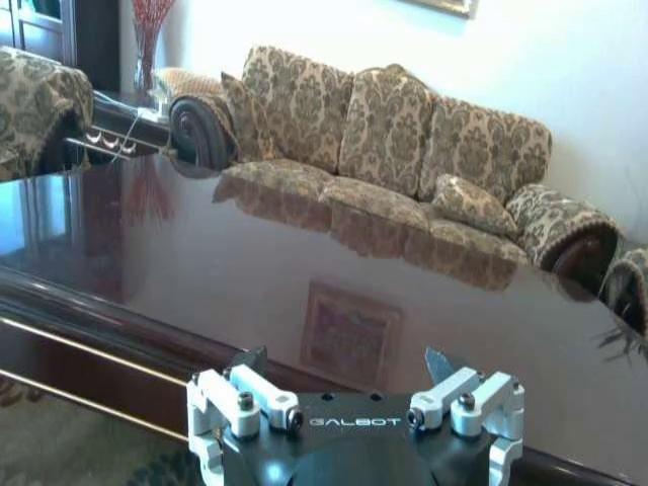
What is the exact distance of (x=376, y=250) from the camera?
1.004m

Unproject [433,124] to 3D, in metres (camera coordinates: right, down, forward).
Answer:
(0.707, -0.609, 2.146)

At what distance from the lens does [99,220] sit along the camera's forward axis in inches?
29.53

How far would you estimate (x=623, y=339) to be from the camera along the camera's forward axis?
0.863 meters

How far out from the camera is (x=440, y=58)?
232.2cm

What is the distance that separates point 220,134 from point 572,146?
2.361m

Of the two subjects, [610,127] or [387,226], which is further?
[610,127]

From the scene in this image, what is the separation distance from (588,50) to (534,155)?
0.714m

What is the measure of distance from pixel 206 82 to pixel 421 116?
4.830 feet

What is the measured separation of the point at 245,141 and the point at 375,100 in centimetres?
88.2

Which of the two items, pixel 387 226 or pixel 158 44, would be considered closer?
pixel 387 226

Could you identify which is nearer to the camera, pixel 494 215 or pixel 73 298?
pixel 73 298

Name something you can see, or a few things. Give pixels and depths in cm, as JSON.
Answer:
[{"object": "sofa", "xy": [385, 131], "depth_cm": 216.4}]

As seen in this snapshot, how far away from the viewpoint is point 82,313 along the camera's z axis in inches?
21.51

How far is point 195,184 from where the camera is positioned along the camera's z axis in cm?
113.5

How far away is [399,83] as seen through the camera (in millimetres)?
2160

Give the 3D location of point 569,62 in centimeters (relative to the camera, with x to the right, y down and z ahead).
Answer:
(164.5, -93.8, 219.3)

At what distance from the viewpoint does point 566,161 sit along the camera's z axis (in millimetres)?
2308
